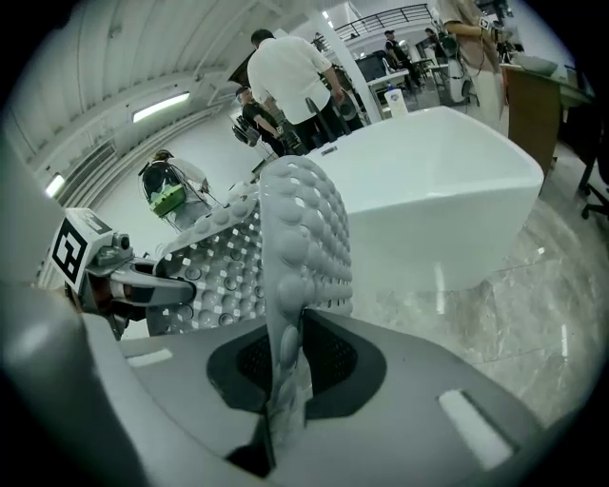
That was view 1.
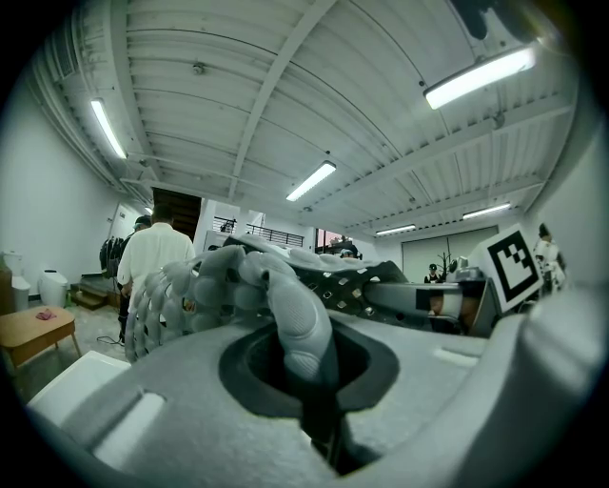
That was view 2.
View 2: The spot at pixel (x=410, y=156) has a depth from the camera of 152cm.
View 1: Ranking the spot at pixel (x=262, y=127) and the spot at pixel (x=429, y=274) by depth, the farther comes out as the spot at pixel (x=262, y=127).
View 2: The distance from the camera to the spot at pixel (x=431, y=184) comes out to 198cm.
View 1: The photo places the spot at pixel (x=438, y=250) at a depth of 33cm.
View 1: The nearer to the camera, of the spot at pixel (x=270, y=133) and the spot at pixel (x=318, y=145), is the spot at pixel (x=318, y=145).
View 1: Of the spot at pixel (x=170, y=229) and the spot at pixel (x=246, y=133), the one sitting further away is the spot at pixel (x=170, y=229).
